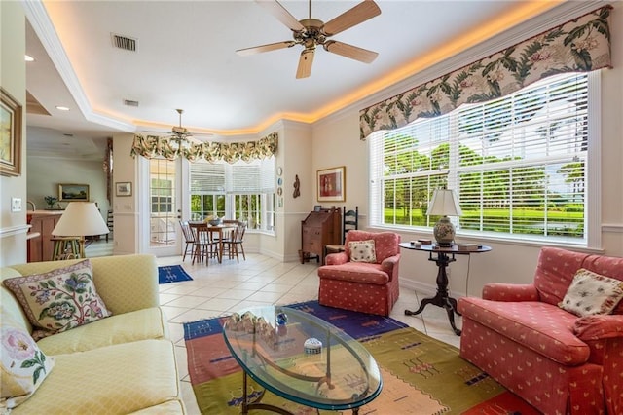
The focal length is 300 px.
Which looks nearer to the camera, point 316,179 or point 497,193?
point 497,193

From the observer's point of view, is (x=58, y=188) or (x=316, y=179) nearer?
(x=316, y=179)

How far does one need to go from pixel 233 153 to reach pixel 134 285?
5.15 m

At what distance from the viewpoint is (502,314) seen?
191cm

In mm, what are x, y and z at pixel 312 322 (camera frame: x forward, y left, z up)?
(1998, -10, -776)

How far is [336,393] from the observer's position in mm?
1273

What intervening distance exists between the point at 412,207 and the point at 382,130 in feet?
4.01

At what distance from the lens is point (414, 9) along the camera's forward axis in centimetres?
264

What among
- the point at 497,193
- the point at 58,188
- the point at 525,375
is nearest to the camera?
the point at 525,375

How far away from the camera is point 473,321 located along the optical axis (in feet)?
6.97

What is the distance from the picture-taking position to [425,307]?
3.30 m

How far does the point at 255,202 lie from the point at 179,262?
2.15m

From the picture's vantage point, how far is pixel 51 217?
4.91 m

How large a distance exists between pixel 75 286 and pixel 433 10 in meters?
3.51

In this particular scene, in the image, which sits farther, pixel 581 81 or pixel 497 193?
pixel 497 193

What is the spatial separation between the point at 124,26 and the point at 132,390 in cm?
316

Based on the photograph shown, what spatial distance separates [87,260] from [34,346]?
94 centimetres

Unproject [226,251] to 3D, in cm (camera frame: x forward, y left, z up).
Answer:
(661, 189, -99)

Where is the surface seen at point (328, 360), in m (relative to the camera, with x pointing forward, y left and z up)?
(1.55, -0.09, -0.80)

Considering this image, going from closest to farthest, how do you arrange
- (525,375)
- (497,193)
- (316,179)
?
(525,375) → (497,193) → (316,179)

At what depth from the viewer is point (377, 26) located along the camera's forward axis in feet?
9.46

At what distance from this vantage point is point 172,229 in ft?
22.2

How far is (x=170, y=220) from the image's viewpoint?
6.78m
